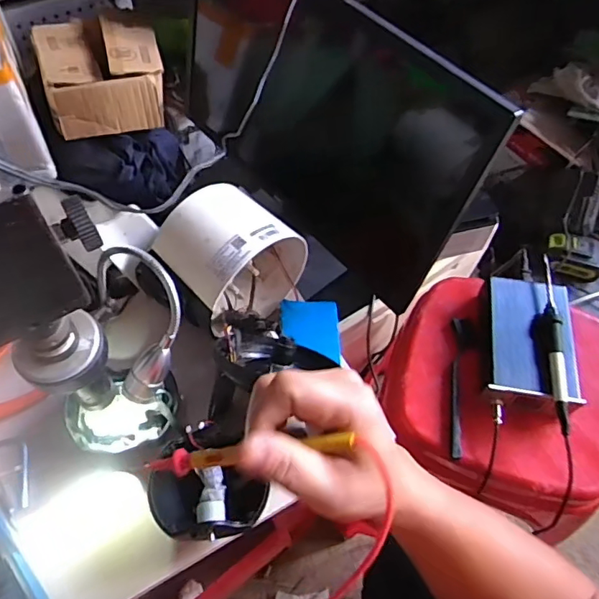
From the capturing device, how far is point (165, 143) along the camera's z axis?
3.481ft

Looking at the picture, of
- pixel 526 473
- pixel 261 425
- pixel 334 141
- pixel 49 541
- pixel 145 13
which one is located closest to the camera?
pixel 261 425

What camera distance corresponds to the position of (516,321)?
23.75 inches

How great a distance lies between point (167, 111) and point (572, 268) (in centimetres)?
89.7

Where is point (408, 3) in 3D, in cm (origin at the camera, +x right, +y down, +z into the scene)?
(38.4, -104.4, 181.5)

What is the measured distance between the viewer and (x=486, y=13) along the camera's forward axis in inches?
63.29

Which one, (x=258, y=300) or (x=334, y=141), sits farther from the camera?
(x=334, y=141)

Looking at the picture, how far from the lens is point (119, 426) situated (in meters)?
0.50

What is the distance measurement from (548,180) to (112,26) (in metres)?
0.97

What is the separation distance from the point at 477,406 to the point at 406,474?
30.5 centimetres

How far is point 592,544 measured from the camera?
0.91 metres

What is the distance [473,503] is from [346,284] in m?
0.47

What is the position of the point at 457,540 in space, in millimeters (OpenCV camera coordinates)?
(102, 156, 332)

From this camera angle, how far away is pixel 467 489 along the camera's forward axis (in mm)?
594

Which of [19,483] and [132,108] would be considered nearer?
[19,483]

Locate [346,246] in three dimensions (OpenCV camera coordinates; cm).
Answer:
(7.6, -8.5, 82.8)

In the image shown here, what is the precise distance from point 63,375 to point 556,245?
39.02 inches

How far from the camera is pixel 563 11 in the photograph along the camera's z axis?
131.6 cm

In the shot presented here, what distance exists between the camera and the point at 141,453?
19.67 inches

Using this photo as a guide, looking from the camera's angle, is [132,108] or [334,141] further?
[334,141]

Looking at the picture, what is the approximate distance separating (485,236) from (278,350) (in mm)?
506

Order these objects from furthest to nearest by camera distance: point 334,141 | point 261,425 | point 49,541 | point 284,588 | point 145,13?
point 334,141
point 145,13
point 284,588
point 49,541
point 261,425

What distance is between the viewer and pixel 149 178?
3.325ft
